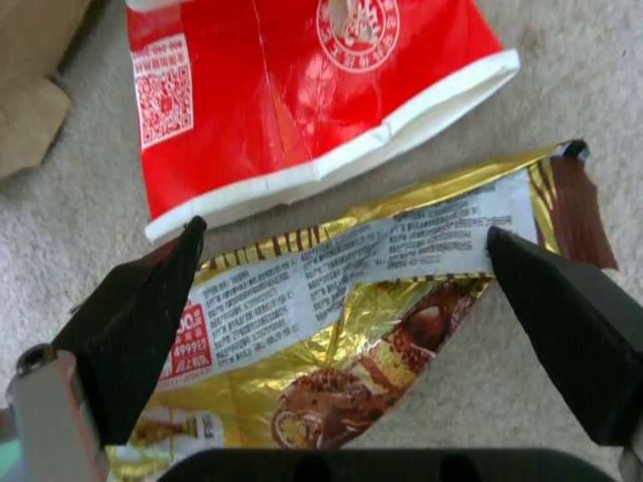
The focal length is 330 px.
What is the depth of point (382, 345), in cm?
13.7
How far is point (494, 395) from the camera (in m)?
0.152
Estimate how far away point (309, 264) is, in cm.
14.5
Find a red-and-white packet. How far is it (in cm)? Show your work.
Location: (301, 101)
Edge pixels: (138, 122), (495, 92)
Size in pixels = √((495 − 138)² + (122 − 92)²) = 358 px
Physical size ≈ 16.6 cm
Depth = focal length × physical size / size in pixels = 330 × 16.6 / 358 = 15.3 cm
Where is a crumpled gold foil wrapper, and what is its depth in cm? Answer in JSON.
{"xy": [321, 314], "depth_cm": 14.2}
